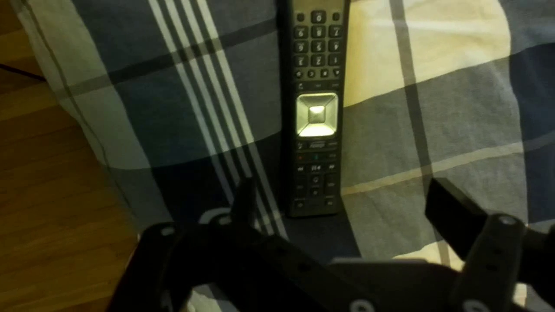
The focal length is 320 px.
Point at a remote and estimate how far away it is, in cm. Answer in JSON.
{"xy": [313, 20], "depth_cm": 22.5}
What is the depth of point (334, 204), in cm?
27.7
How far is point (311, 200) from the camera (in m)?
0.274
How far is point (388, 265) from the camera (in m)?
0.095
